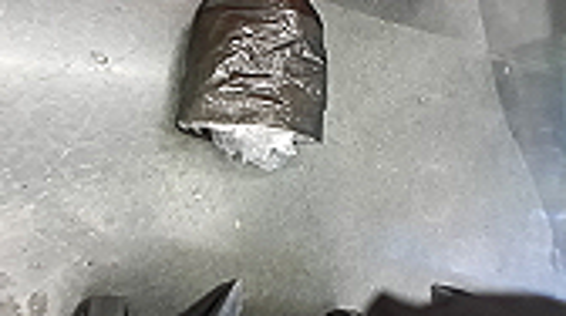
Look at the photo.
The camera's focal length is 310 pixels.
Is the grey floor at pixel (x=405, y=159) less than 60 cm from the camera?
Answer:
no
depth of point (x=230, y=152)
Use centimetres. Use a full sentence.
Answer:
Point (x=230, y=152) lies at roughly 68.3 cm from the camera.
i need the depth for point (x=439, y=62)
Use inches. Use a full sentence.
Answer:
The range from the camera to point (x=439, y=62) is 46.8 in.
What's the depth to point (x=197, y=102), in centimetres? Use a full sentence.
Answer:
The distance from the camera to point (x=197, y=102) is 53.3 cm.
